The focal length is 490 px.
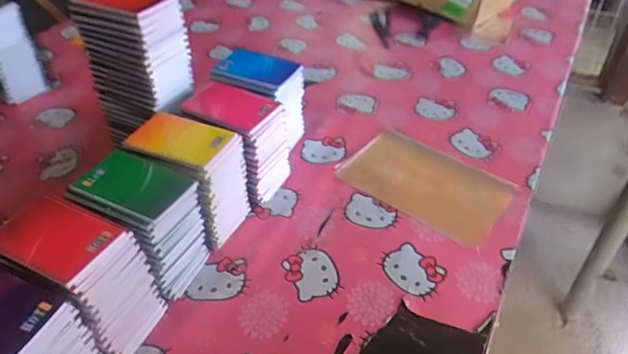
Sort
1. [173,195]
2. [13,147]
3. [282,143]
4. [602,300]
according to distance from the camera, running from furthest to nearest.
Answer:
[602,300] → [13,147] → [282,143] → [173,195]

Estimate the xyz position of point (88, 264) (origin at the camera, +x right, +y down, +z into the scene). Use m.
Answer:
(-0.233, 0.090, 0.510)

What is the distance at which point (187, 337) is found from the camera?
0.613 metres

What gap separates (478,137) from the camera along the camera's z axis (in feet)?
3.056

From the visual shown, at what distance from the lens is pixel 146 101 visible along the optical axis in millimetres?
760

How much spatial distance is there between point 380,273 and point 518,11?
1.162 metres

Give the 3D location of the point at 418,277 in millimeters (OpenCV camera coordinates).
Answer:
(145, 139, 683)

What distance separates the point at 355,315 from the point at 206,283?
0.206 m

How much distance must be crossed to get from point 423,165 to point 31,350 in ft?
2.112

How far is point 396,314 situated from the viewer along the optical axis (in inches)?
24.90

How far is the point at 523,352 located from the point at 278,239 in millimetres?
1208

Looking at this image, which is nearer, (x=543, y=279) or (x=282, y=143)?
(x=282, y=143)

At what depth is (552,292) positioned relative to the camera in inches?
69.75

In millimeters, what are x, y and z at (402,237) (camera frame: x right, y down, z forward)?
(131, 90, 734)

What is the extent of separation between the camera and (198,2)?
143.4 centimetres

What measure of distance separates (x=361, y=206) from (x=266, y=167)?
6.45 inches

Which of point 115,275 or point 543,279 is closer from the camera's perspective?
point 115,275

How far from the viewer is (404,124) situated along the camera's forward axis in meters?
1.006

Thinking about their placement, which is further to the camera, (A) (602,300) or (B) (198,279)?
(A) (602,300)

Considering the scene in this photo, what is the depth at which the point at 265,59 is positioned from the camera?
0.835 meters

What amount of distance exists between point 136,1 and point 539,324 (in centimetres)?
160.2

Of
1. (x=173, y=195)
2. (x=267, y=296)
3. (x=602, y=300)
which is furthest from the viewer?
(x=602, y=300)

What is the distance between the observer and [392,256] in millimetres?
711
